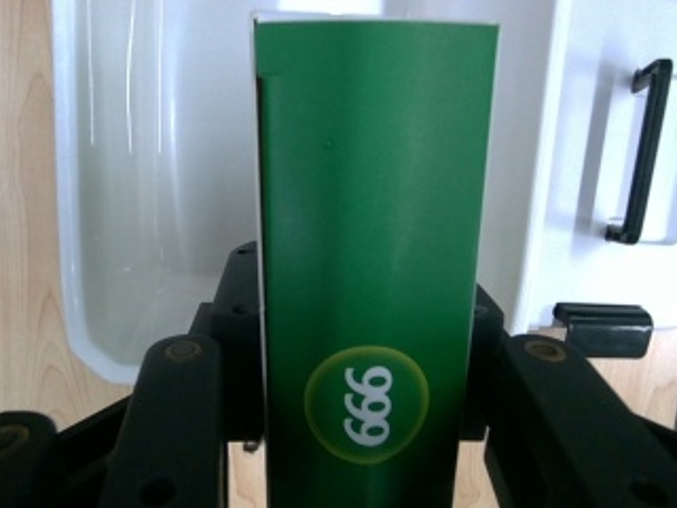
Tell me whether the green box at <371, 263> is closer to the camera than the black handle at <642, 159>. yep
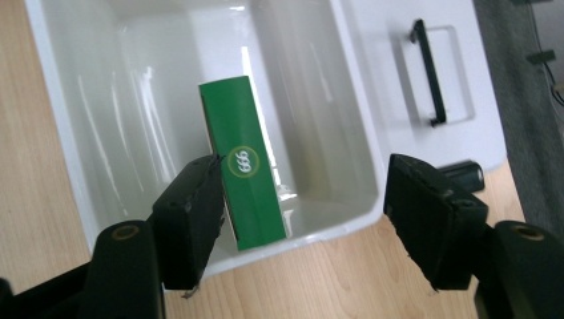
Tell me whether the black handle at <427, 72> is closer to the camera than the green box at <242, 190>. nope
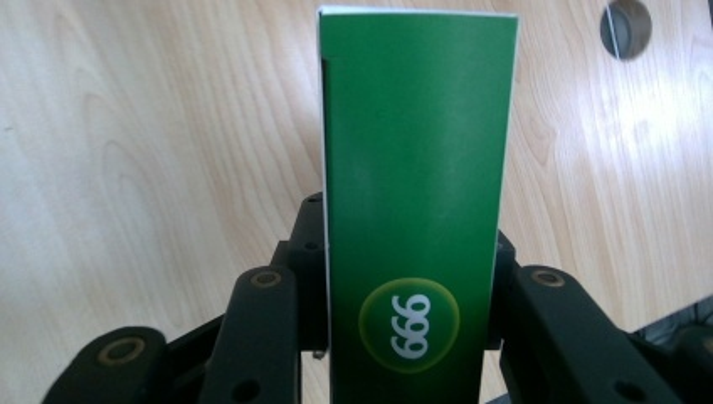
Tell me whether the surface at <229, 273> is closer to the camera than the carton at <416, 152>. nope
